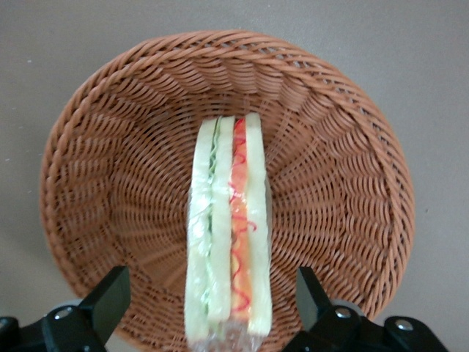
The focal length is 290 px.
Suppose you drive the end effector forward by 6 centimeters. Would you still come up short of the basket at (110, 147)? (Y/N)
Y.

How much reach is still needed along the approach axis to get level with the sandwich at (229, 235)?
The sandwich at (229, 235) is 11 millimeters ahead.

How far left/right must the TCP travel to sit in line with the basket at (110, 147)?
97 millimeters left or so.

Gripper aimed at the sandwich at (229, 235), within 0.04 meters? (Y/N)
Y.

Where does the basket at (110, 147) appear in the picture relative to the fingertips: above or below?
In the picture, the basket at (110, 147) is above the fingertips.

